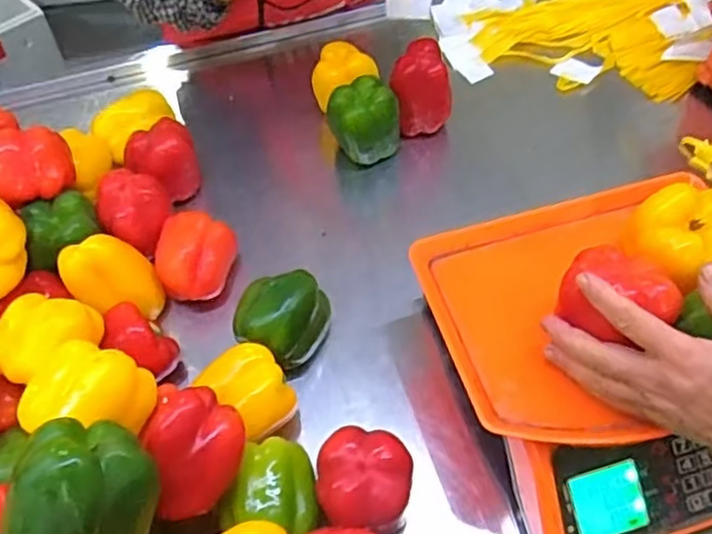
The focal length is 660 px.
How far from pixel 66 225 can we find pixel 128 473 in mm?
332

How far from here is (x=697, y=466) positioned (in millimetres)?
535

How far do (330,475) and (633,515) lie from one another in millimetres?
241

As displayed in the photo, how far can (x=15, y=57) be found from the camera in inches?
82.58

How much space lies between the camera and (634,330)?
0.439m

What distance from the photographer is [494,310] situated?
1.825ft

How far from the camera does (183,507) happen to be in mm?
497

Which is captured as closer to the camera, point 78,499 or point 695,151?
point 78,499

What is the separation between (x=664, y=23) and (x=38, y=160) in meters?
0.838

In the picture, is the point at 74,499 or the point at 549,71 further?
the point at 549,71

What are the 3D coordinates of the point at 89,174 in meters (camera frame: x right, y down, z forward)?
(-0.301, -0.105, 0.748)

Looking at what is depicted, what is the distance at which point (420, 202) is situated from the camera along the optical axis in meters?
0.794

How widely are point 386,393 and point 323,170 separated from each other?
14.75 inches

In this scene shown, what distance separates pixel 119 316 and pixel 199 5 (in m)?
0.374

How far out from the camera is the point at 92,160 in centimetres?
75.8

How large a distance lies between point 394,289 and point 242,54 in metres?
0.507

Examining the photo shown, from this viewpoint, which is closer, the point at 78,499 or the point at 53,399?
the point at 78,499

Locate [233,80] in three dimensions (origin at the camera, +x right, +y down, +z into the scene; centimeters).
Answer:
(-18.4, -28.0, 99.6)

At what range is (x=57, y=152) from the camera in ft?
2.225

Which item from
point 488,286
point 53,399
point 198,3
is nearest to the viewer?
point 53,399

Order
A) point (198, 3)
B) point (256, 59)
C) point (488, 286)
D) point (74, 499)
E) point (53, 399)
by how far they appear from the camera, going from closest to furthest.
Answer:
point (74, 499)
point (53, 399)
point (488, 286)
point (198, 3)
point (256, 59)

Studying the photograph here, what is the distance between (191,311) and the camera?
2.377 ft

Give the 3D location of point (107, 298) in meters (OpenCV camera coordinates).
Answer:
(-0.239, 0.031, 0.637)
